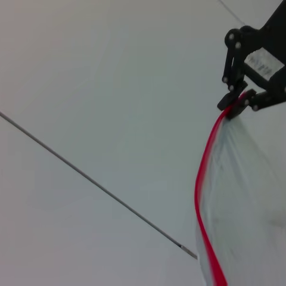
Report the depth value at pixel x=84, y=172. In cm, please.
41.8 cm
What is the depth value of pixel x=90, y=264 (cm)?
39.7 cm
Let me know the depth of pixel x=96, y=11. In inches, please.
18.9 in
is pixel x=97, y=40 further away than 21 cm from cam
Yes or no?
Yes
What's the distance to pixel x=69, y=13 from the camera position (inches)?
18.0 in
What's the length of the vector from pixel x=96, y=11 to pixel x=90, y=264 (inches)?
12.6 in
